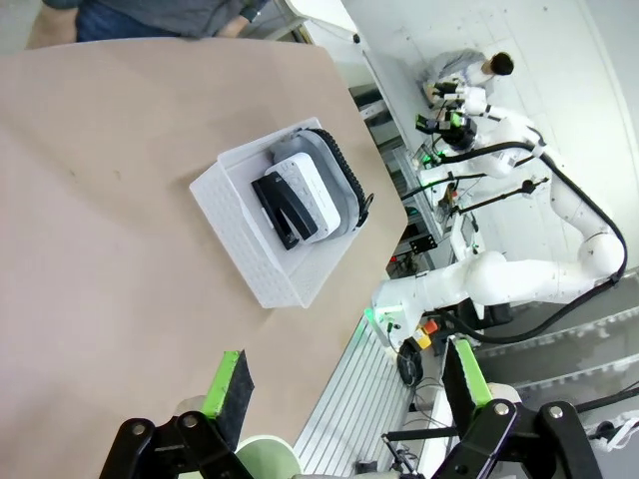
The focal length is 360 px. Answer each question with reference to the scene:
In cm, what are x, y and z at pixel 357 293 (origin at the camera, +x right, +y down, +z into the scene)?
(6.3, 7.3, 72.2)

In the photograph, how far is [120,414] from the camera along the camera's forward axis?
0.28 metres

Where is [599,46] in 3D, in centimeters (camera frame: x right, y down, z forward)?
(247.4, -191.5, 217.7)

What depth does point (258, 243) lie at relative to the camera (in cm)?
41.3

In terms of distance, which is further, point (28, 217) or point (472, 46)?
point (472, 46)

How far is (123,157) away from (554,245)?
399.7cm

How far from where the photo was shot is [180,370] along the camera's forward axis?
1.164ft

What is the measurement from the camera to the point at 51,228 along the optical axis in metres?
0.27

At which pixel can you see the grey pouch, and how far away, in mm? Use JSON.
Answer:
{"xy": [292, 150], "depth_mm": 557}

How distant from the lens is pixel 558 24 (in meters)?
2.29

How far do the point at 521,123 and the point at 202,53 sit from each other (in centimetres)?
80.2

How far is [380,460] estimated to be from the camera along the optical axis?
86.8cm

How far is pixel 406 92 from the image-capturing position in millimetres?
2228

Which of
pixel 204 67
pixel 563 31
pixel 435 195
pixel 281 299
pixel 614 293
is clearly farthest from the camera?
pixel 614 293

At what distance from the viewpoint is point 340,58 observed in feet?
6.78

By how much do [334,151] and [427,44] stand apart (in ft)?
10.47

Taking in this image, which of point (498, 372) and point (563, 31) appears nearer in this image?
point (563, 31)

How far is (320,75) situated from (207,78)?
45.8cm
